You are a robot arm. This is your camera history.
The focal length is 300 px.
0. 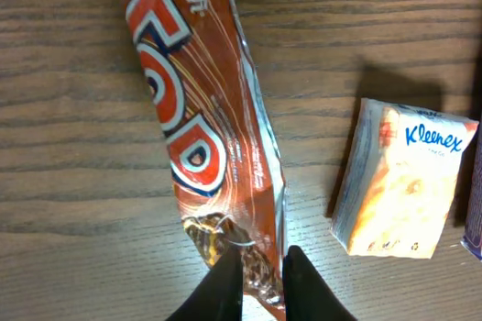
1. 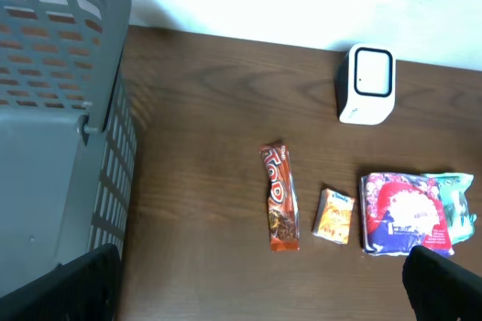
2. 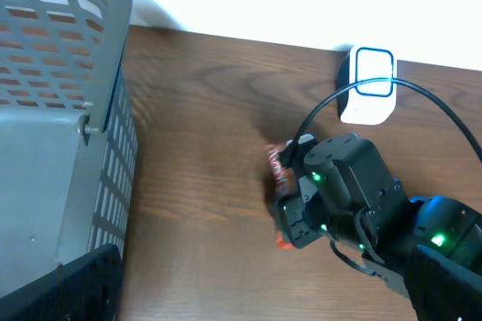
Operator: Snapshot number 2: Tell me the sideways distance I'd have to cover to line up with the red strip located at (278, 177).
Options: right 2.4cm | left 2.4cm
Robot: right 2.4cm
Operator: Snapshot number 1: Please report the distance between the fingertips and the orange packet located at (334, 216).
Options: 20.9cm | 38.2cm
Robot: 38.2cm
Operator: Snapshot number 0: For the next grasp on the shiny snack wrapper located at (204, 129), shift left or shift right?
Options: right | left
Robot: left
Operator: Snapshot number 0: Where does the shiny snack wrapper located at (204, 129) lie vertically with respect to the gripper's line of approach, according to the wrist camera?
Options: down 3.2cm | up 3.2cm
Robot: up 3.2cm
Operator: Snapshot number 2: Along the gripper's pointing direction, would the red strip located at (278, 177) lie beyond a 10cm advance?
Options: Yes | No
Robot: Yes
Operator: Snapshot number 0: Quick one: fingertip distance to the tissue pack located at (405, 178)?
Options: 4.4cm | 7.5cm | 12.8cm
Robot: 7.5cm
